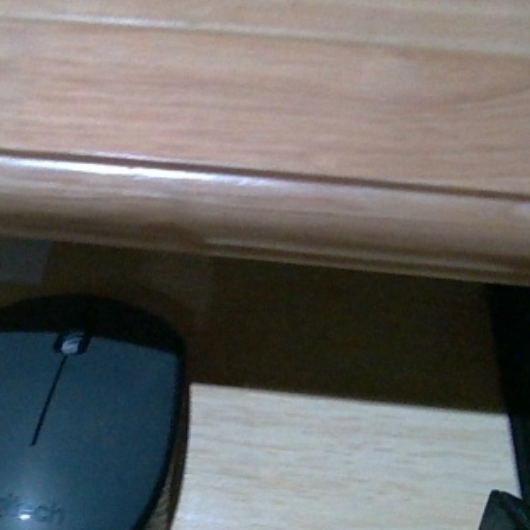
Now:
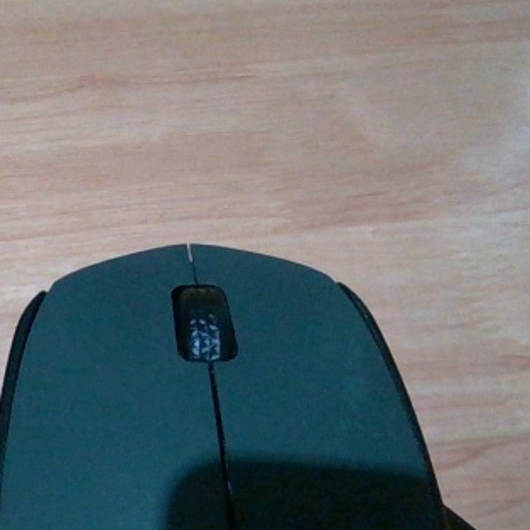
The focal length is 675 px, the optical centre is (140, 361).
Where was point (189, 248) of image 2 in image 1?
moved
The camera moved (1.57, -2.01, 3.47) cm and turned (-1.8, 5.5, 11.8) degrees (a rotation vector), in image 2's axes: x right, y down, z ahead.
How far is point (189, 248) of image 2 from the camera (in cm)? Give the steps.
Match in image 1: it moved, so can't triangulate
Estimated depth ≈ 10.8 cm
